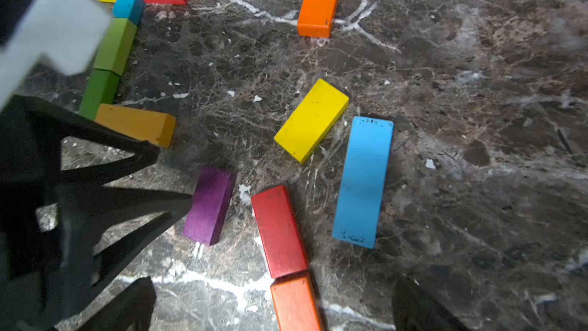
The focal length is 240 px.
Query: the 3d offset from hand to the yellow block at <311, 120> in hand frame
Roughly is fine.
Result: 3 centimetres right, then 3 centimetres up, then 12 centimetres forward
Query: Relative move from jaws to the mustard block at <137, 123>? Roughly is fine.
Result: 13 centimetres left, then 1 centimetre up, then 16 centimetres forward
Query: Fingertip proximity: the red block at <277, 229> or the lime green block at <115, 46>?
Result: The red block
Query: Given the wrist camera frame, should the end effector be moved up or down to point directly at the orange block at <300, 317>?
Result: Down
Query: Is the arm lined up on the cyan block at <362, 181>, give or take 4 centimetres?
Result: No
Query: Is the orange block at <300, 317> on the gripper's right or left side?
Result: Right
Query: Along the line the hand is pointing, how far ahead of the fingertips does the orange block at <300, 317> lie? Roughly is fine.
Result: 4 centimetres
